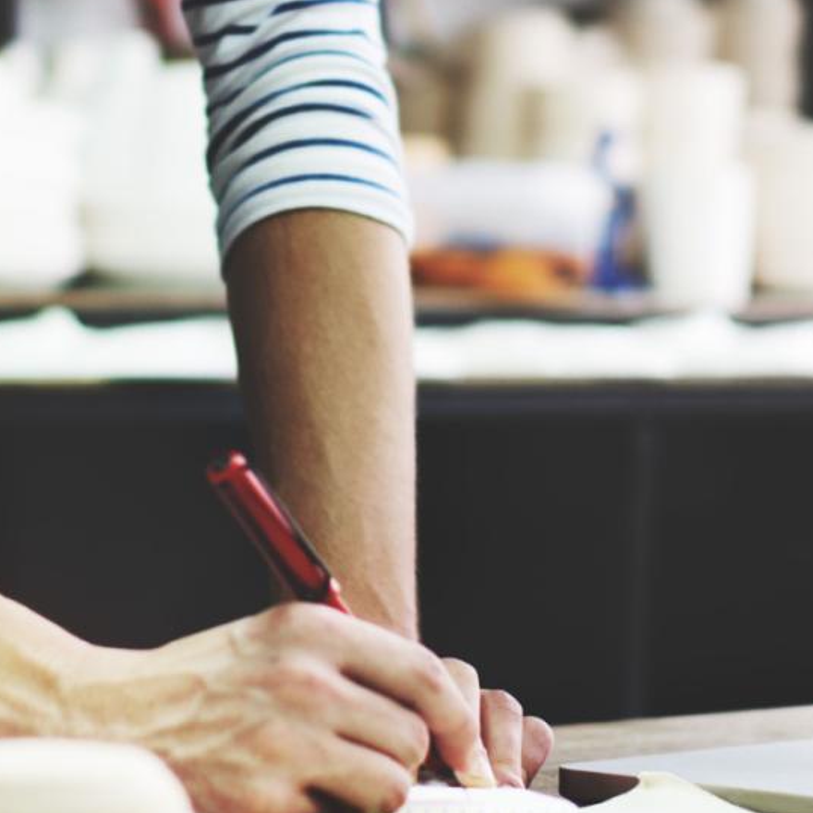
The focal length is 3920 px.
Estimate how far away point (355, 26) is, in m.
1.95
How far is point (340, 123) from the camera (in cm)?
191.6
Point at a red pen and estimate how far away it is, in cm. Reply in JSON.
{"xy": [274, 532], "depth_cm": 144.6}
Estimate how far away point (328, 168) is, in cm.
190.3
